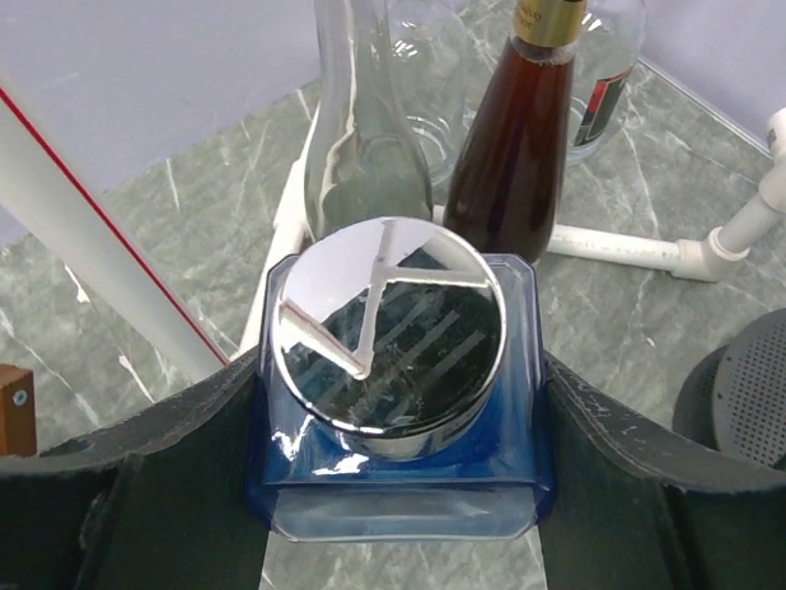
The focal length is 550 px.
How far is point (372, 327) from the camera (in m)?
0.101
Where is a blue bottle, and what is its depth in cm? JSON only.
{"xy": [399, 453], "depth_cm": 10.1}
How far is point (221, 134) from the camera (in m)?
0.543
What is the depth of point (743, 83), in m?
0.594
